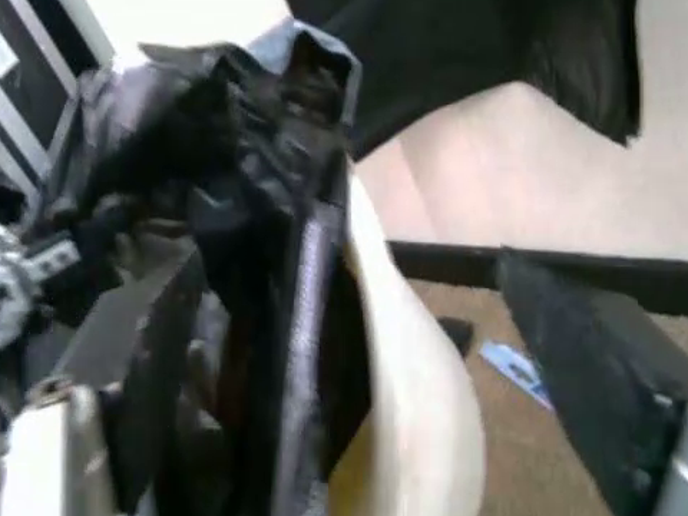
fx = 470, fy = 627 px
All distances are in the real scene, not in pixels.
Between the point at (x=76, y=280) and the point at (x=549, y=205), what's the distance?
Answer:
448mm
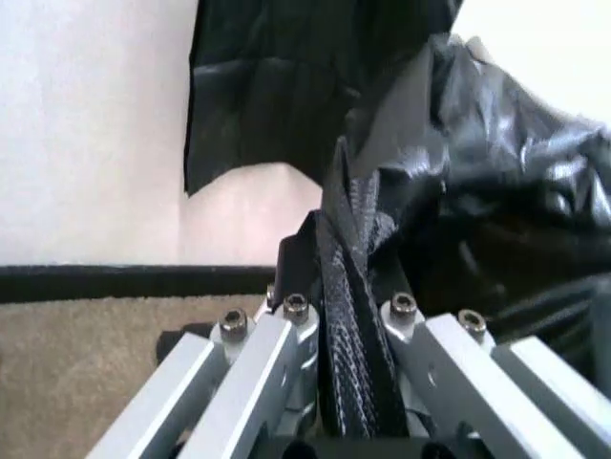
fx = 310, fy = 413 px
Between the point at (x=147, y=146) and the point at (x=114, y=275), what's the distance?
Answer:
174mm
